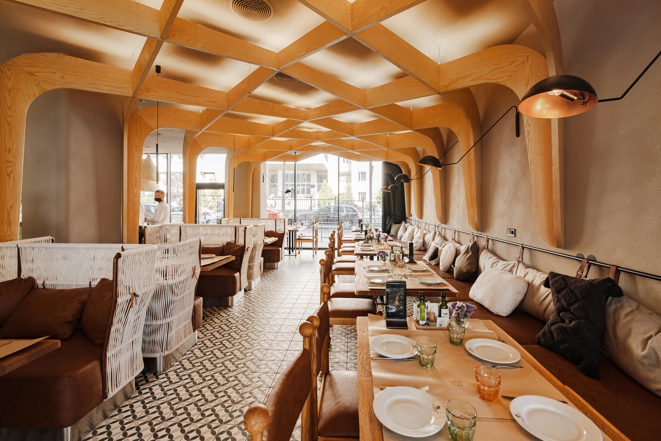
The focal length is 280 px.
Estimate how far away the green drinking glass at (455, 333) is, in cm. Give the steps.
Edge pixels: (454, 319), (454, 345)
True size ≈ 12.8 cm
Apparent size = 345 - 319 = 26 px
Distance = focal length * true size / apparent size = 280 * 12.8 / 26 = 137.8 cm
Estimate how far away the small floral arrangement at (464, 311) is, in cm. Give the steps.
Edge pixels: (449, 307), (476, 307)
True size ≈ 15.4 cm
Apparent size = 476 - 449 = 27 px
Distance = focal length * true size / apparent size = 280 * 15.4 / 27 = 159.7 cm
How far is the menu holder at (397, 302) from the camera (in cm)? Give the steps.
Edge pixels: (395, 280), (396, 328)
True size ≈ 27.6 cm
Apparent size = sqrt((396 - 395)^2 + (328 - 280)^2) = 48 px
Distance = focal length * true size / apparent size = 280 * 27.6 / 48 = 161.0 cm
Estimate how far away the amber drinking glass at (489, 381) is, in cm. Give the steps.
Edge pixels: (487, 366), (488, 402)
True size ≈ 12.8 cm
Apparent size = sqrt((488 - 487)^2 + (402 - 366)^2) = 36 px
Distance = focal length * true size / apparent size = 280 * 12.8 / 36 = 99.6 cm
